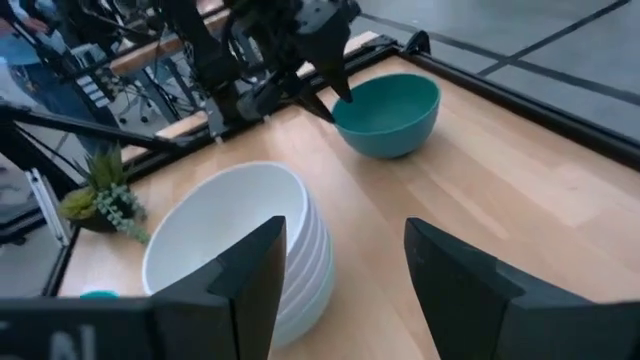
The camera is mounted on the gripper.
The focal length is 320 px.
| L/R of the white round smooth bowl near (254, 191) w.r.t. gripper | left |
| the bright turquoise smooth bowl near (367, 118) sideways distance from gripper | 6.6 cm right |
| the bright turquoise smooth bowl near (367, 118) observed depth | 51.3 cm |
| TCP to the white round smooth bowl near (254, 191) along tool axis | 20.1 cm |
